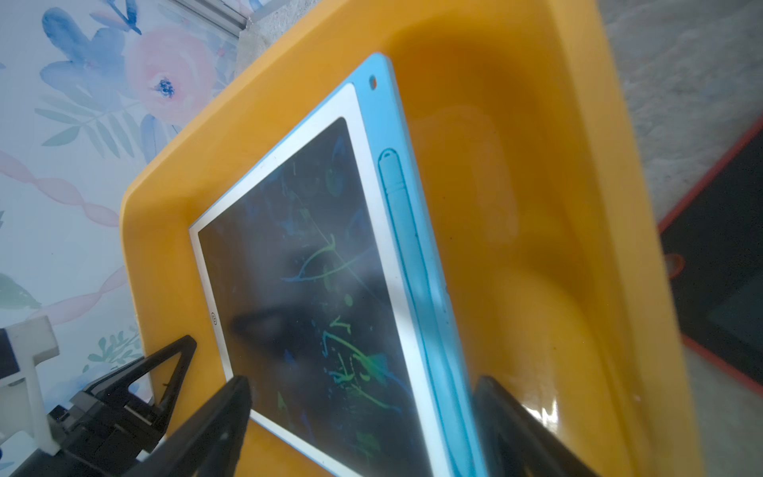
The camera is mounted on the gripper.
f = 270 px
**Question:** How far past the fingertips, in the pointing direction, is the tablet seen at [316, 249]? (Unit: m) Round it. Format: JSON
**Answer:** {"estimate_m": 0.07}

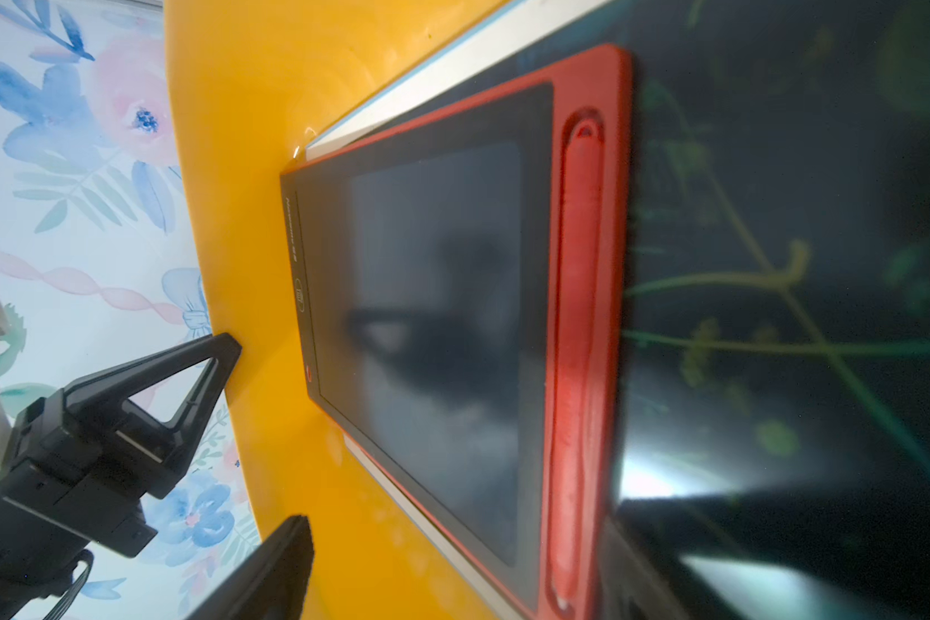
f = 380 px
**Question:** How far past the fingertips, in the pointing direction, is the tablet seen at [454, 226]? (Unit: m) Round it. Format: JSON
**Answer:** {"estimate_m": 0.05}

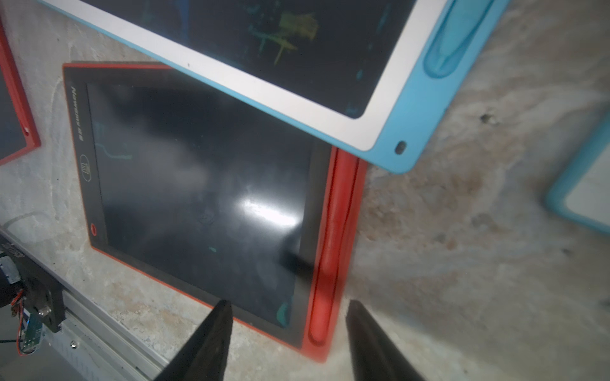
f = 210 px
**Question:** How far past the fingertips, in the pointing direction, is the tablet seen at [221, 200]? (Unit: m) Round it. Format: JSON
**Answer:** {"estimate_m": 0.04}

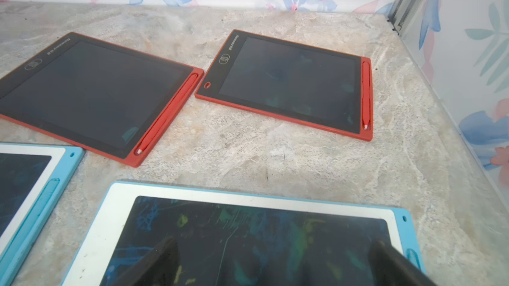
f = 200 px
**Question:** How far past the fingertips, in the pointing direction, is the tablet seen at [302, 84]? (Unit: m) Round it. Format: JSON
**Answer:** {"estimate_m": 0.22}

